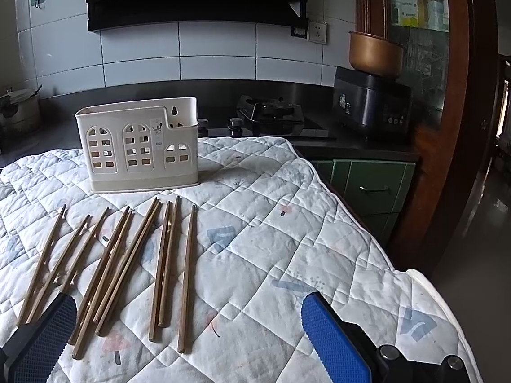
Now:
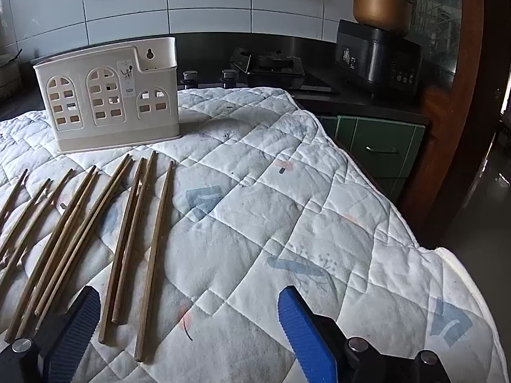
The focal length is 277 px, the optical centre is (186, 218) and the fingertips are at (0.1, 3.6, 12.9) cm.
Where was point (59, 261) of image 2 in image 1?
[110, 282]
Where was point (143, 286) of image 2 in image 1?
[180, 300]
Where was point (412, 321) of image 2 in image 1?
[384, 324]
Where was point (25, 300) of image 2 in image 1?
[82, 311]
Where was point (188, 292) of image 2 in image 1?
[214, 304]
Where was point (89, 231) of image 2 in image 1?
[132, 260]
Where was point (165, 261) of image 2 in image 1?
[195, 283]
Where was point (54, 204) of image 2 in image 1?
[96, 237]
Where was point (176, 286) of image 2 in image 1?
[205, 300]
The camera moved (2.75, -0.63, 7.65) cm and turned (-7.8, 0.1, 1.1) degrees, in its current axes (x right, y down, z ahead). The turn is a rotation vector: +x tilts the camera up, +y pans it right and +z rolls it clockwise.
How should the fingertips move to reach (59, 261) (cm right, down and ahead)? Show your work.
Match in image 1: (110, 282)
Lens distortion: too large to triangulate
Depth ≈ 22.8 cm
Right of the camera ≈ -11.4 cm
Down from the camera ≈ 3.9 cm
Offset = (right, down, depth) - fingertips = (-11.4, 3.9, 22.8) - (0.1, 3.6, 12.9) = (-11.5, 0.3, 9.9) cm
Would closing now pinch that exact spot? no
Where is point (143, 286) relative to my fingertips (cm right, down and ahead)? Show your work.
Match in image 1: (180, 300)
Lens distortion: small
With the camera's turn undone = (180, 300) rotated by (7.8, -0.1, -1.1) degrees = (181, 260)
Parallax in x = 181 - 143 = 38 px
Pixels from centre = 181 - 186 = -5 px
Depth = (focal length × move right - pixels from centre × move ahead) / parallax = (277 × 2.75 - (-5) × 7.65) / 38 = (761.75 - (-38.25)) / 38 = 800 / 38 = 21.1 cm
Right of the camera ≈ -3.4 cm
Down from the camera ≈ 5.3 cm
Offset = (right, down, depth) - fingertips = (-3.4, 5.3, 21.1) - (0.1, 3.6, 12.9) = (-3.5, 1.7, 8.2) cm
Would closing now pinch that exact spot? no
